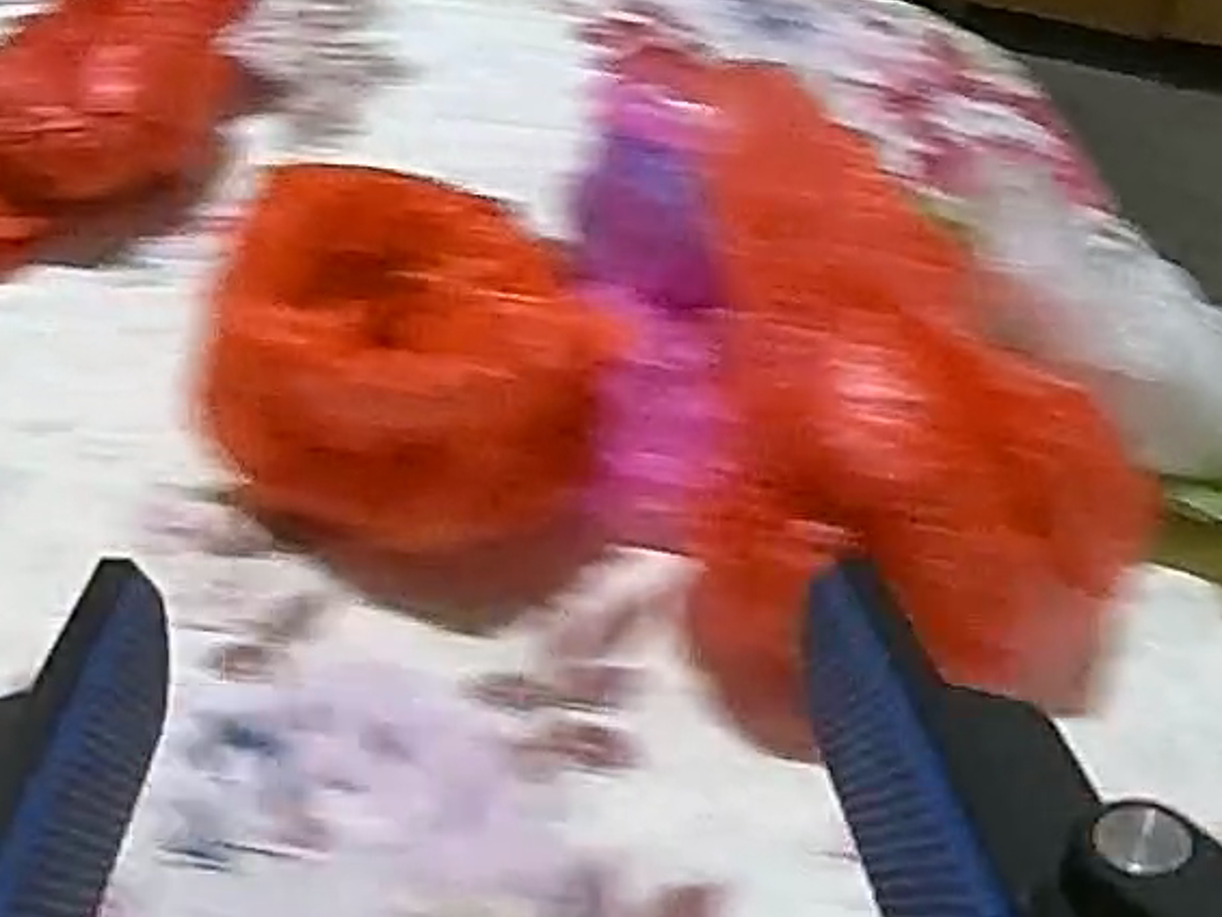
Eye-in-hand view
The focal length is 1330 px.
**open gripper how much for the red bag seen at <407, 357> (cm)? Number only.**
7.2

